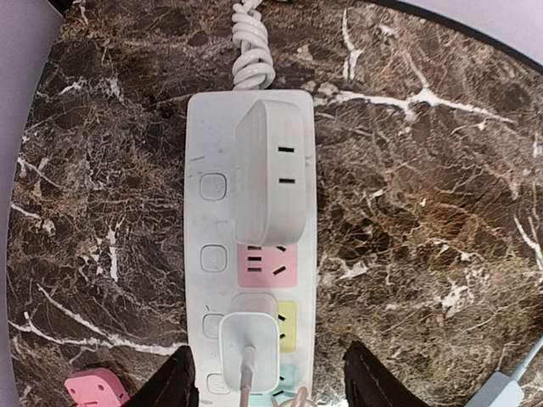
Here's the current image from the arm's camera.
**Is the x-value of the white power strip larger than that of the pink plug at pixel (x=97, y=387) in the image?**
yes

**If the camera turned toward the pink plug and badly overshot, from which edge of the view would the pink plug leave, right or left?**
right

